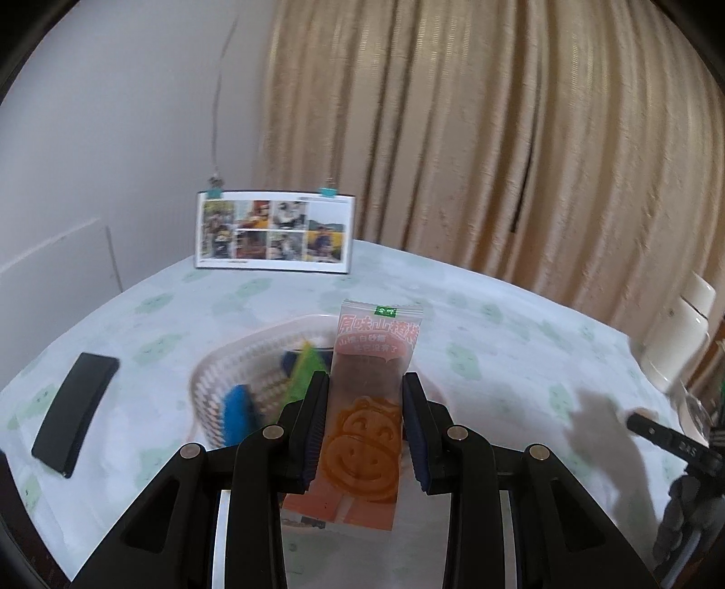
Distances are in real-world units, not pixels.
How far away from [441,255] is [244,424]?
0.952 meters

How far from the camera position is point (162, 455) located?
0.557 feet

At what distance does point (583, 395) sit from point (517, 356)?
12.7 cm

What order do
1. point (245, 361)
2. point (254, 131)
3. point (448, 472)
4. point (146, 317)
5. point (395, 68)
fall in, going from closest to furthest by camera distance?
point (448, 472)
point (245, 361)
point (146, 317)
point (395, 68)
point (254, 131)

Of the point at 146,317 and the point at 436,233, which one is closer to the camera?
the point at 146,317

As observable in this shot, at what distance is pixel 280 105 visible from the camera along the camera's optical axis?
0.886 metres

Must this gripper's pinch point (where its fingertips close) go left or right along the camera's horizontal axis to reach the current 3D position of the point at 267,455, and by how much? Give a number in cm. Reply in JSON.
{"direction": "left", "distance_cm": 2.6}

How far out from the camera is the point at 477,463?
0.198ft

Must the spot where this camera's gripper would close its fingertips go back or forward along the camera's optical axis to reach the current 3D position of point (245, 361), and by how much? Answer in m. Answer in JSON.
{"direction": "forward", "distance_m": 0.089}

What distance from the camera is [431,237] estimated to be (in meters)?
0.964

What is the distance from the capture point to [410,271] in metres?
0.528

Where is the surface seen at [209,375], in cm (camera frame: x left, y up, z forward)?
(12.1, -5.3, 19.2)

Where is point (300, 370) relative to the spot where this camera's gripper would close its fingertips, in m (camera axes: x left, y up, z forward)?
(0.042, -0.008, 0.052)

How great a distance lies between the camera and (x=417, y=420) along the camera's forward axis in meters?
0.085

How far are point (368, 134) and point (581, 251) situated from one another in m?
0.860

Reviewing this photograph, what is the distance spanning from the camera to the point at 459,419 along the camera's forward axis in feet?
0.858

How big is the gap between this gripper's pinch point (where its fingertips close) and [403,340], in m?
0.027

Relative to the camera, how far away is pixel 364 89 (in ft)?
2.411

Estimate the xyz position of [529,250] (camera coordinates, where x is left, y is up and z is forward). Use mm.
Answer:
(-580, 200, 836)

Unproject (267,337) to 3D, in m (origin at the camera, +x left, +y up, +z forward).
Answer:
(0.083, -0.026, 0.232)

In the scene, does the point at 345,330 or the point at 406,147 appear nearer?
the point at 345,330

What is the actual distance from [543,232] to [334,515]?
943 millimetres

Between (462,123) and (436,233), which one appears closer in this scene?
(462,123)

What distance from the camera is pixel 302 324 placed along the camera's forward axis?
25.0 centimetres

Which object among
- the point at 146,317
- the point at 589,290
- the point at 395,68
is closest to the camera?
the point at 146,317

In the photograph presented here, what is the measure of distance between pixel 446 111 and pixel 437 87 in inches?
3.76

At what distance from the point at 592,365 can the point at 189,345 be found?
617 millimetres
